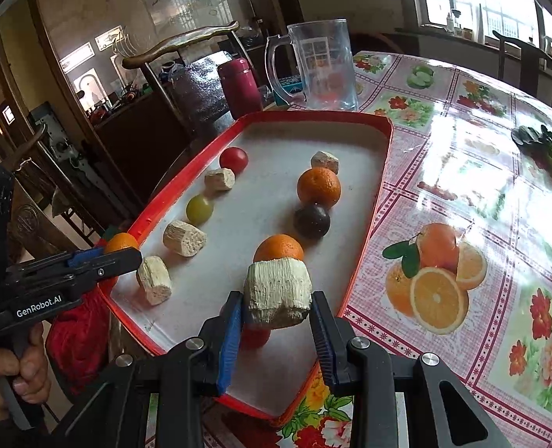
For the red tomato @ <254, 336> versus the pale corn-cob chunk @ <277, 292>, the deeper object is the red tomato.
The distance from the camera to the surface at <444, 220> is 167 mm.
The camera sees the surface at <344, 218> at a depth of 192 mm.
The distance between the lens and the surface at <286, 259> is 115 mm.
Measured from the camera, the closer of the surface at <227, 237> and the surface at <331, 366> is the surface at <331, 366>.
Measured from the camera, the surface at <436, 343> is 110 mm away.
